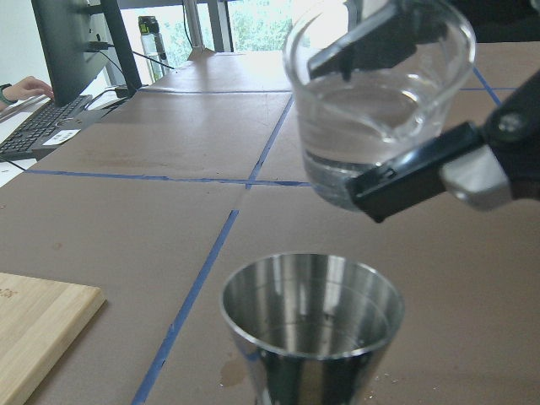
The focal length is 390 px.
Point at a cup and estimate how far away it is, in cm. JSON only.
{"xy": [377, 71], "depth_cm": 11.9}
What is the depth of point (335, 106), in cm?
11.8
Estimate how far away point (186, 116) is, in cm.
81.9
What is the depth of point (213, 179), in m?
0.588
